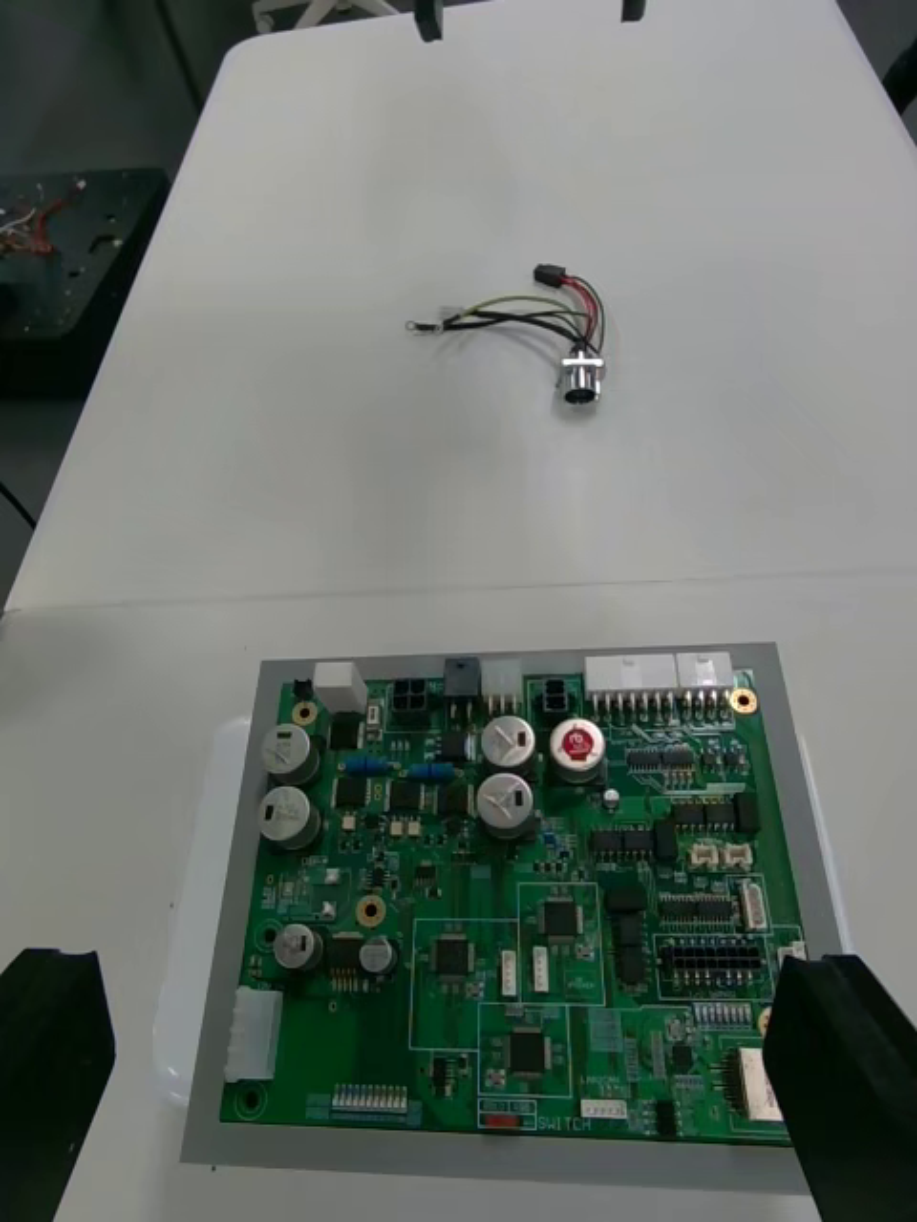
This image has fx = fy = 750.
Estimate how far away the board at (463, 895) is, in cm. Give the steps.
Actual size ≈ 17.5 cm
Edges: (253, 886), (797, 910)
Apparent size = √((797 − 253)² + (910 − 886)²) = 545 px
Distance from the camera = focal length × actual size / apparent size = 750 × 17.5 / 545 = 24.1 cm
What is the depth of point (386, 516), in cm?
50.7
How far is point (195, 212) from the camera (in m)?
0.760
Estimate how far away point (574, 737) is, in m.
0.250
